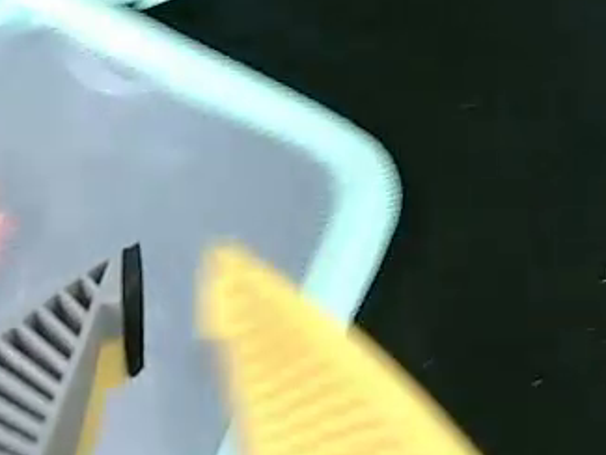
Along the viewing direction, how far away is the pouch at pixel (x=146, y=151)?
(A) 432 millimetres (B) 137 millimetres (C) 769 millimetres (D) 243 millimetres
Answer:
D
how far apart the pouch at pixel (x=146, y=151) and the surface at (x=194, y=68)
(A) 28 millimetres (B) 77 millimetres (C) 47 millimetres (D) 126 millimetres
Answer:
A
What is the Euclidean distance between the surface at (x=580, y=409) and the surface at (x=444, y=241)?
(A) 137 millimetres (B) 63 millimetres
Answer:
B
Report the point-to-point distance between the surface at (x=545, y=260) and the surface at (x=2, y=204).
(A) 267 millimetres (B) 437 millimetres (C) 163 millimetres
Answer:
C
What depth would a depth sensor at the camera report for the surface at (x=545, y=260)?
(A) 2471 millimetres (B) 1185 millimetres (C) 568 millimetres (D) 273 millimetres
Answer:
D
How far from the camera would you say the surface at (x=321, y=21) is?
(A) 255 millimetres (B) 917 millimetres (C) 483 millimetres (D) 134 millimetres
Answer:
A
Straight-line distance, the surface at (x=523, y=101) to the surface at (x=321, y=21)?
(A) 66 millimetres (B) 35 millimetres
Answer:
A
